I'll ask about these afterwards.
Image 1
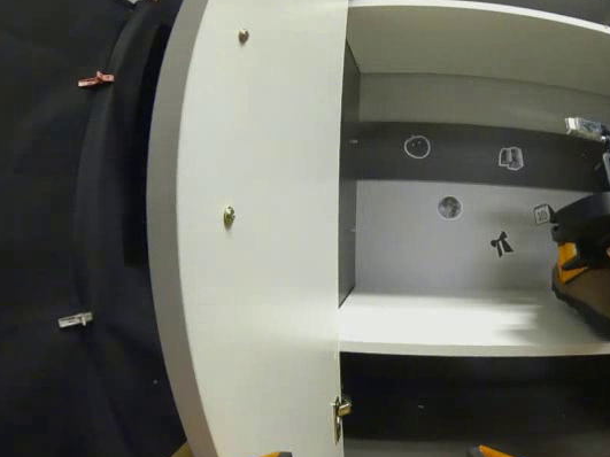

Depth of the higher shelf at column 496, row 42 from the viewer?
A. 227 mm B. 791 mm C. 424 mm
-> C
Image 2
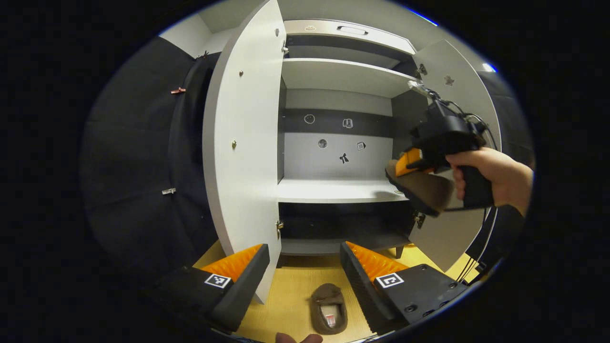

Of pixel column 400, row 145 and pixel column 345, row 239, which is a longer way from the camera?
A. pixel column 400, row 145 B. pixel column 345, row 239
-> A
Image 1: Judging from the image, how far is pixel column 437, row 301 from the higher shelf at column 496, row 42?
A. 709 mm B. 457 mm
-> B
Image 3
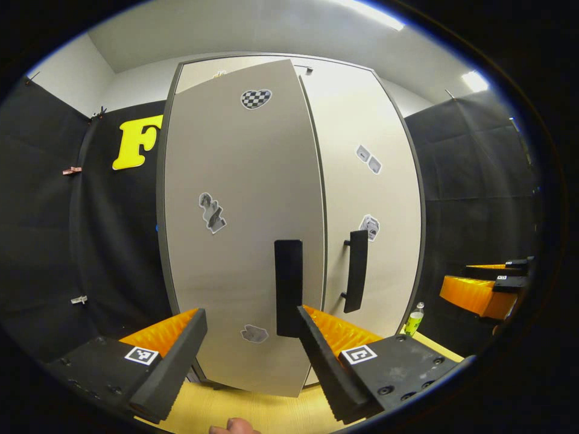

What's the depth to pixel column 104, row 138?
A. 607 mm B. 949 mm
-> A
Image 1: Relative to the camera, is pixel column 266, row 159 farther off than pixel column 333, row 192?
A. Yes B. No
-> B
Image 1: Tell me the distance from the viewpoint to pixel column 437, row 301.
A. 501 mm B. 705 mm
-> A
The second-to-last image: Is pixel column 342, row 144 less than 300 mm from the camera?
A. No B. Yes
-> A
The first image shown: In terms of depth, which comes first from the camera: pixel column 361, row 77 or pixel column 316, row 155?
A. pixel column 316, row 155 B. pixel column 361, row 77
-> A
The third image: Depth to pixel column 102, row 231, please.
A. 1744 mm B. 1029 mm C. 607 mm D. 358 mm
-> C
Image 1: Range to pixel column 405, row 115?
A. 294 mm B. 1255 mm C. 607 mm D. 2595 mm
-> C
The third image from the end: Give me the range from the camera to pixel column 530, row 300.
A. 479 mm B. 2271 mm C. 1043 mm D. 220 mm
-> A
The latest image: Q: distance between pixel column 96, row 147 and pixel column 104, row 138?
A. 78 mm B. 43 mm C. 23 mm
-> A
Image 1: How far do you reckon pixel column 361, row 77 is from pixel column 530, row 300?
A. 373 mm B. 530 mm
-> B
